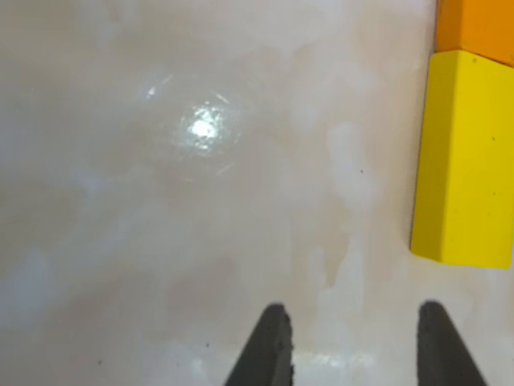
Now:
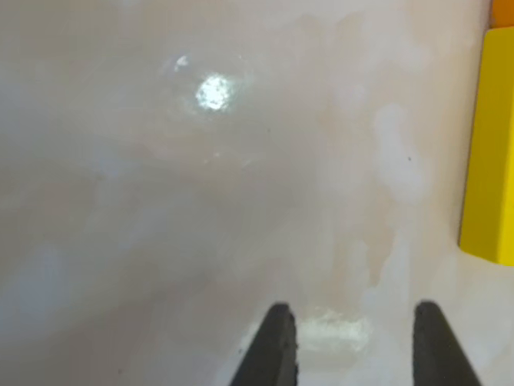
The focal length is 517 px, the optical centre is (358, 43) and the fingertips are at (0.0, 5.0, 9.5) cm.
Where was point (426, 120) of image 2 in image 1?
[377, 136]
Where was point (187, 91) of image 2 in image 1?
[158, 116]
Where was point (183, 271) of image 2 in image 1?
[153, 272]
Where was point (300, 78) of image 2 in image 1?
[259, 102]
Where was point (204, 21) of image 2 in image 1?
[172, 54]
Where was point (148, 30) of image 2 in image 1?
[123, 64]
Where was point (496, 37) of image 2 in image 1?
[439, 60]
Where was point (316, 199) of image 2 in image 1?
[275, 208]
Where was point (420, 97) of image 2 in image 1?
[370, 115]
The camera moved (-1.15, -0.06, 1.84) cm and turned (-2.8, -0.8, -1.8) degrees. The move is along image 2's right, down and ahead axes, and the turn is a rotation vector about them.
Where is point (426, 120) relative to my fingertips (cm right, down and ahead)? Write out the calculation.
In image 1: (377, 136)
Lens distortion: small
Without the rotation = (377, 136) rotated by (2.8, 0.8, 1.8) degrees = (382, 111)
Disparity in x = 382 − 426 = -44 px
Pixels from centre = 382 − 358 = 24 px
Depth = (focal length × move right − pixels from centre × move ahead) / disparity = (517 × (-1.15) − 24 × 1.84) / (-44) = (-594.55 − 44.16) / (-44) = -638.71 / (-44) = 14.5 cm
Right of the camera ≈ 1.9 cm
Down from the camera ≈ 2.0 cm
From the fingertips = (right, down, depth) − fingertips = (1.9, 2.0, 14.5) − (0.0, 5.0, 9.5) = (1.9, -3.0, 5.0) cm
Would the fingertips close on that exact spot? no
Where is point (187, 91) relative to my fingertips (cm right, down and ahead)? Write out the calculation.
In image 1: (158, 116)
Lens distortion: small
Without the rotation = (158, 116) rotated by (2.8, 0.8, 1.8) degrees = (166, 84)
Disparity in x = 166 − 187 = -21 px
Pixels from centre = 166 − 358 = -192 px
Depth = (focal length × move right − pixels from centre × move ahead) / disparity = (517 × (-1.15) − (-192) × 1.84) / (-21) = (-594.55 − (-353.28)) / (-21) = -241.27 / (-21) = 11.5 cm
Right of the camera = (x − centre x) × depth / focal length = (187 − 358) × 11.5 / 517 = -3.8 cm
Down from the camera = (y − centre y) × depth / focal length = (91 − 43) × 11.5 / 517 = 1.1 cm
From the fingertips = (right, down, depth) − fingertips = (-3.8, 1.1, 11.5) − (0.0, 5.0, 9.5) = (-3.8, -3.9, 2.0) cm
Would the fingertips close on that exact spot? no
